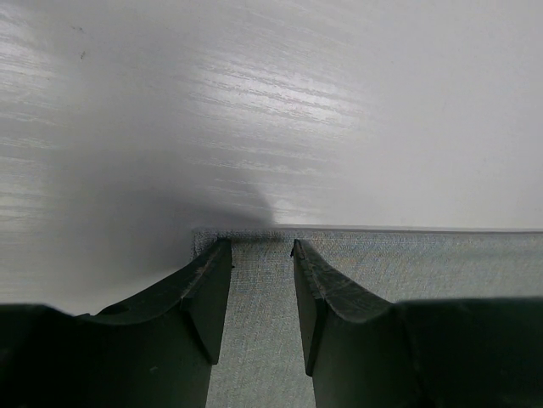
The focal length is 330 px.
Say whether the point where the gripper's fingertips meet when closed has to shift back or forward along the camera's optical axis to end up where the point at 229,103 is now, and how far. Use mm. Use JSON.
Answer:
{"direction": "back", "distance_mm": 21}

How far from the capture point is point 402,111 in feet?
0.542

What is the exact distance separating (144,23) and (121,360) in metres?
0.102

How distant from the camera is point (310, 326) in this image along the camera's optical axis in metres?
0.093

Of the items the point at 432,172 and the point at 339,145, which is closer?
the point at 339,145

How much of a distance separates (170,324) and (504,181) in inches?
9.38

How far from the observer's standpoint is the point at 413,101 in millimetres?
166

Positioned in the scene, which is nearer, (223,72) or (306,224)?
(223,72)

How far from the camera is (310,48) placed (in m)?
0.134

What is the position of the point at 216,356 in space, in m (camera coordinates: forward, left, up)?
(0.119, 0.021, -0.053)

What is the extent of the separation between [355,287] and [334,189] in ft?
0.272

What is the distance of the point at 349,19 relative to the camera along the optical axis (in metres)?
0.136

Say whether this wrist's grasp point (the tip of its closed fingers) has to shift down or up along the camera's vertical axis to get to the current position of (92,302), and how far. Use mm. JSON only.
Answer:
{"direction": "down", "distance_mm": 22}

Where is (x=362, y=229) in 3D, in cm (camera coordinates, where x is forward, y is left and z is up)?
(18.4, -4.9, -1.2)

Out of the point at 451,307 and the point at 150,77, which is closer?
the point at 451,307

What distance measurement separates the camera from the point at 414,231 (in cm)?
20.3

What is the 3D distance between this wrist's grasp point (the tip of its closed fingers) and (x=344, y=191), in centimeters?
5.3

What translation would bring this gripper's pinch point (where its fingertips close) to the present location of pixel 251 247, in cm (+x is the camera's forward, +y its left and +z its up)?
(0.9, 0.5, -0.2)

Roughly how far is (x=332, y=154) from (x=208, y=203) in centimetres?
6.2

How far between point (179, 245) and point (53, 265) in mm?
47

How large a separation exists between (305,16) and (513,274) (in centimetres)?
27.8

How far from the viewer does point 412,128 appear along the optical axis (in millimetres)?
172

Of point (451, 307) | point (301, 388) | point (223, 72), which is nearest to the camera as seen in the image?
point (451, 307)

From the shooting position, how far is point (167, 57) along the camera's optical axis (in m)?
0.114

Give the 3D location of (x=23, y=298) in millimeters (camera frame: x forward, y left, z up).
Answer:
(124, 94, -34)

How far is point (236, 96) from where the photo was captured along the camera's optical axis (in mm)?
129

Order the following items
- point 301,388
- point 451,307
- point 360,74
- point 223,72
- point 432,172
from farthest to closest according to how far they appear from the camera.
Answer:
point 301,388 → point 432,172 → point 360,74 → point 223,72 → point 451,307
